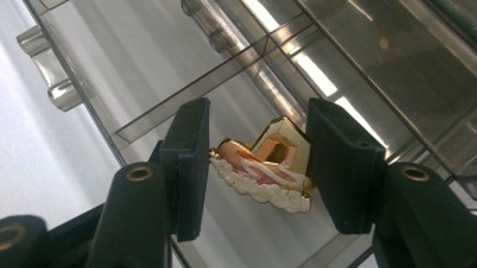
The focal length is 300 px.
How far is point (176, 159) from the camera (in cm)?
7.0
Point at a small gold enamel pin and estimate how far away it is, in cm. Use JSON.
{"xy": [261, 169], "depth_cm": 8.6}
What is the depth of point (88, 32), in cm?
16.7
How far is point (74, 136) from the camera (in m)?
0.15
